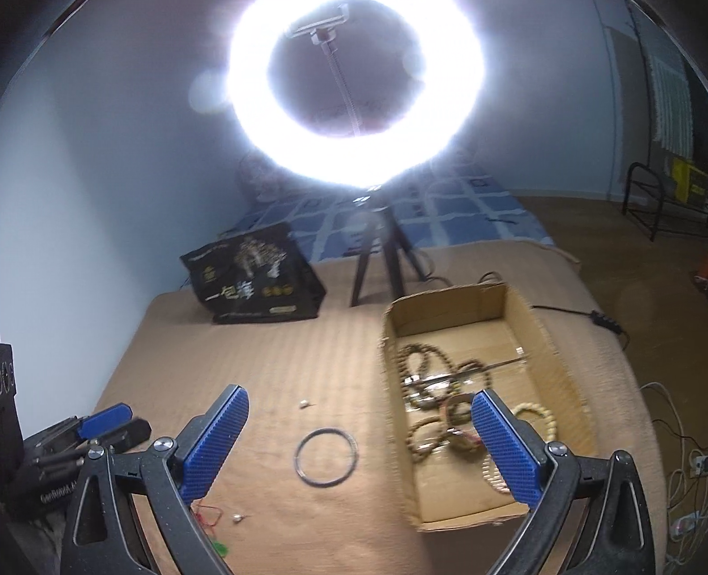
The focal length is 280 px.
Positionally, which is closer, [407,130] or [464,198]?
[407,130]

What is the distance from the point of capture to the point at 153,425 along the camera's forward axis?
12.72 inches

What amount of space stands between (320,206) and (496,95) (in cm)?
122.5

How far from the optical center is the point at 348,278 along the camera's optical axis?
0.51 meters

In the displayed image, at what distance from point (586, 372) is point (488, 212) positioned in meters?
0.50

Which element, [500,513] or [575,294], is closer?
[500,513]

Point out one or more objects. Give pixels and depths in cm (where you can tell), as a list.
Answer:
- black printed bag (254, 278): 44.0 cm
- tripod (393, 267): 34.9 cm
- open cardboard box (449, 312): 34.7 cm
- thin metal bangle (326, 458)

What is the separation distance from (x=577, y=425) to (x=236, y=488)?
370 millimetres

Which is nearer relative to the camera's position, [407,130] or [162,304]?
[407,130]

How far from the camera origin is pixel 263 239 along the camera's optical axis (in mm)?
396

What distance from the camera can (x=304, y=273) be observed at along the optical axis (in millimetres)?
413

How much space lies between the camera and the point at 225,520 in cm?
20.1

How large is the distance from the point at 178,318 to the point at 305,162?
0.48 meters

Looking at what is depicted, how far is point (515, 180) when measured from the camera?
4.595 ft

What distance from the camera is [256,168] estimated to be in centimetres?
101.4

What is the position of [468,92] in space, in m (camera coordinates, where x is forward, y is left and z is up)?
(0.199, -0.108, 0.190)

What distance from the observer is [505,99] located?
43.48 inches

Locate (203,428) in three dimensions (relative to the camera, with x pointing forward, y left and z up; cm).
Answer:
(7.3, 5.1, -4.6)
